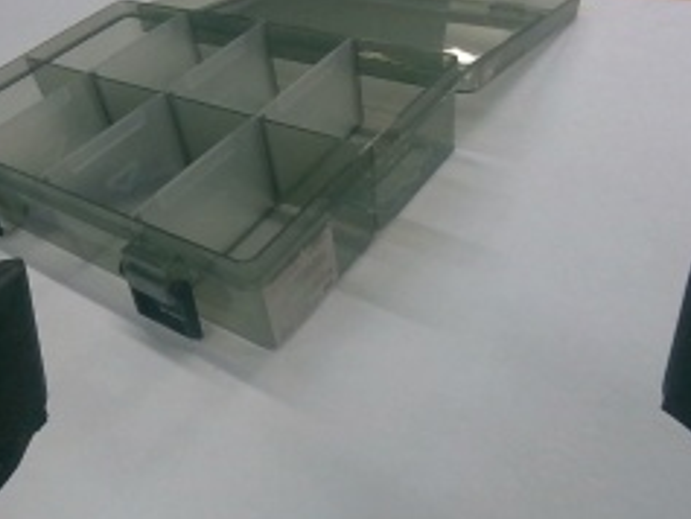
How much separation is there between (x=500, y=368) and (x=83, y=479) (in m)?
0.12

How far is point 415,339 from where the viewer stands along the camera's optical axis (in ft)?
0.66

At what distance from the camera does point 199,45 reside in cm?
32.1

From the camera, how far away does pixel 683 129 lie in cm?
26.4

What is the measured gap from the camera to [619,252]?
8.61 inches

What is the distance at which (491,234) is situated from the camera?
0.23 meters

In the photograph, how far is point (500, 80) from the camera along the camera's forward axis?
31.0 cm

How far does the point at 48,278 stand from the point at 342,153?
125mm

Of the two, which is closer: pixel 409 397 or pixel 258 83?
pixel 409 397

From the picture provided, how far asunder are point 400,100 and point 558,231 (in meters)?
0.09

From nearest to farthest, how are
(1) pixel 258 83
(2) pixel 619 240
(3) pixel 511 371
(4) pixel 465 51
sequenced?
1. (3) pixel 511 371
2. (2) pixel 619 240
3. (1) pixel 258 83
4. (4) pixel 465 51

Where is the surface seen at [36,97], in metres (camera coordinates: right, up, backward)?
(-0.152, 0.079, -0.305)

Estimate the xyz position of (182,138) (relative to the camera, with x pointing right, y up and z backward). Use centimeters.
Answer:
(-6.9, 5.1, -26.5)

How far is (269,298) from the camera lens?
18.4cm

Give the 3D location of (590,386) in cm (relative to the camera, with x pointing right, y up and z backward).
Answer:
(6.9, -3.6, -18.1)

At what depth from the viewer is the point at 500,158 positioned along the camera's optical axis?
26.4 centimetres

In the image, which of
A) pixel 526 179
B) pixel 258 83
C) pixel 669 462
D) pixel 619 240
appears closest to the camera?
pixel 669 462

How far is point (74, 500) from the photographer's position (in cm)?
17.0

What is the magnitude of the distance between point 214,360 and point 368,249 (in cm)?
7.0

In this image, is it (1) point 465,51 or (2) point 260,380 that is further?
(1) point 465,51

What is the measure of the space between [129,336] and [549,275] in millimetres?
143

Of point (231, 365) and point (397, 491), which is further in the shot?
point (231, 365)

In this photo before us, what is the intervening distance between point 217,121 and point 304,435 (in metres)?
0.13
